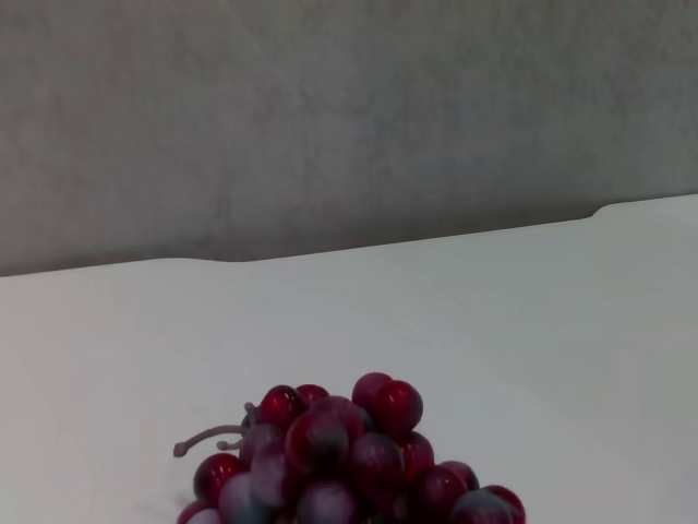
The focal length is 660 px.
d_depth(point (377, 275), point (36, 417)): 145 millimetres
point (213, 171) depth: 435 millimetres
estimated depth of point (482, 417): 291 millimetres
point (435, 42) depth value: 461 millimetres
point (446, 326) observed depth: 367 millimetres
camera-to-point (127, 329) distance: 353 millimetres
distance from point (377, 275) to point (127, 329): 158 millimetres
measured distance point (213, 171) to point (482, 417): 241 millimetres
